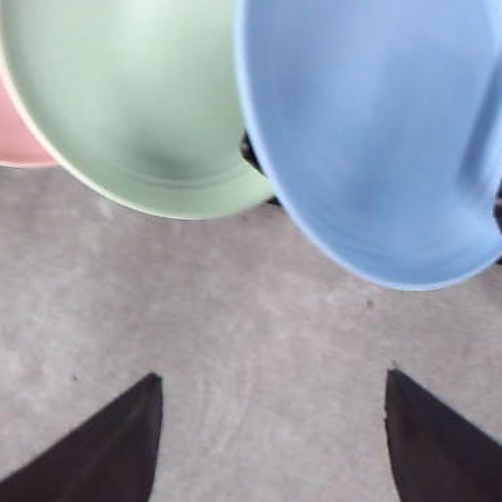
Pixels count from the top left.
Hit the green plate at x=115, y=8 sideways toward the farthest side edge of the frame. Which way is that, right or left?
Right.
Is the green plate at x=115, y=8 closer to the image's right edge than to its left edge?
No.
A vertical line starts at the photo's centre and slides sideways. To cross the blue plate at x=393, y=36 before reaching a side edge, which way should it slide, left or right?
Right.
